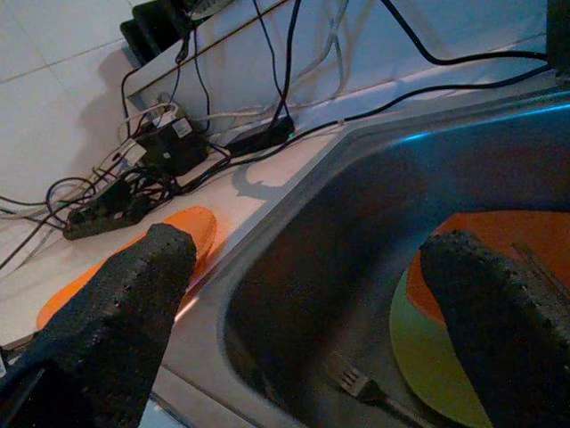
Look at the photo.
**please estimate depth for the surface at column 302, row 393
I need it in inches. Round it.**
Roughly 15 in.

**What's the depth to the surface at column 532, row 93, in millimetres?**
The camera is 369 mm from the surface at column 532, row 93.

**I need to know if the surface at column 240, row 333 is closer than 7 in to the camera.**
No

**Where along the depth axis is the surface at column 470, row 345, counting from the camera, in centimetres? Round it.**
It's about 8 cm away.

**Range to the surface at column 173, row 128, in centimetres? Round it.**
It's about 78 cm away.

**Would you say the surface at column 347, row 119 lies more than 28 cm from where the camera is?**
Yes

